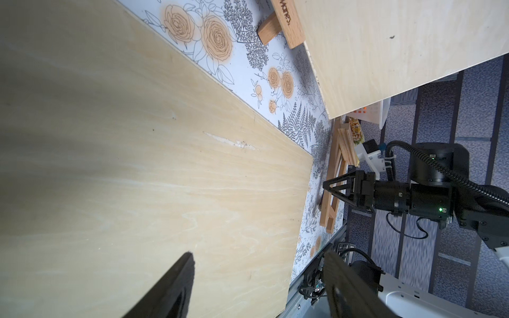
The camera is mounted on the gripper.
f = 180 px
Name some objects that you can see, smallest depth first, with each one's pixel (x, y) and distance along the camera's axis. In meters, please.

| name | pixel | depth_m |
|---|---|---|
| light wooden board | [121, 158] | 0.126 |
| wooden easel | [285, 17] | 0.195 |
| light wooden board | [364, 53] | 0.237 |
| white plastic basket | [377, 113] | 0.492 |
| wooden easel | [343, 154] | 0.542 |

